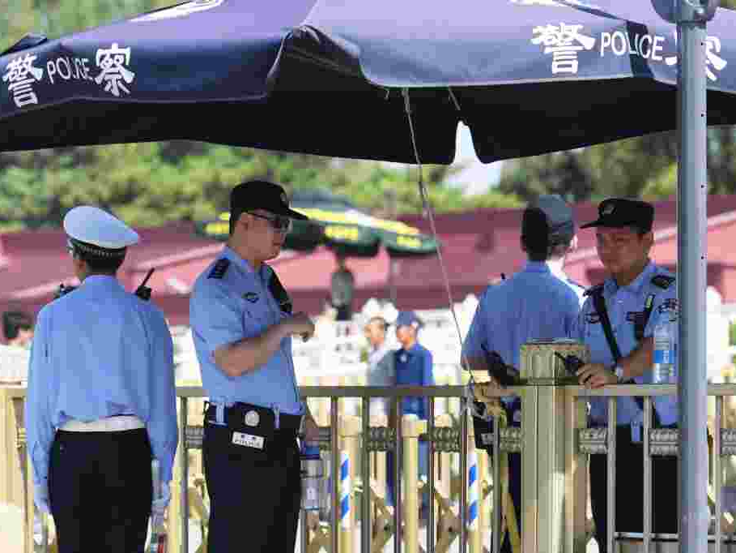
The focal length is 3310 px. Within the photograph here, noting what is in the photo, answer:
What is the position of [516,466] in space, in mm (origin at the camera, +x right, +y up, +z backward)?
(606, -776, -13515)

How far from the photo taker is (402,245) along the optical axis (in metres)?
63.1

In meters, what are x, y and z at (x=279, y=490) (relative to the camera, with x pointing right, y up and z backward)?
(-0.34, -0.82, -12.74)

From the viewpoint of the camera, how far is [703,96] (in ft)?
33.0

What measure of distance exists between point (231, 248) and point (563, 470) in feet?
5.33

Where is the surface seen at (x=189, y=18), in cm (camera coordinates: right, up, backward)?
(-63, 90, -1158)

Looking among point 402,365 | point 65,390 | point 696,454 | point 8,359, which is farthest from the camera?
point 402,365

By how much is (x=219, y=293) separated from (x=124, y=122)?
2.82 metres

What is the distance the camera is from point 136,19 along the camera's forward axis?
38.9ft

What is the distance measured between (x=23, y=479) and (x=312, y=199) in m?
46.8

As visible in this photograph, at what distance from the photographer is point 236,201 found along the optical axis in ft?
42.1

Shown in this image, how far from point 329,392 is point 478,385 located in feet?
4.08

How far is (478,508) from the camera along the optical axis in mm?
20796

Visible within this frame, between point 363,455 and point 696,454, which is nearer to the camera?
point 696,454

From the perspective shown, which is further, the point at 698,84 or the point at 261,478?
the point at 261,478

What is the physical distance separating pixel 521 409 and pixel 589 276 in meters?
62.4

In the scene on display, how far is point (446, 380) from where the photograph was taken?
33.0 metres

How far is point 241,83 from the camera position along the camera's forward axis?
35.0 ft

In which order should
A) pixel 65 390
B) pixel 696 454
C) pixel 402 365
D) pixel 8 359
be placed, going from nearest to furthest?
1. pixel 696 454
2. pixel 65 390
3. pixel 8 359
4. pixel 402 365

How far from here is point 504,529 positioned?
13.3 m

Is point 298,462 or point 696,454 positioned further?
point 298,462

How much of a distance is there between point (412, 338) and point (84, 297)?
671 inches

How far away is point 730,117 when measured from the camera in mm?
14514
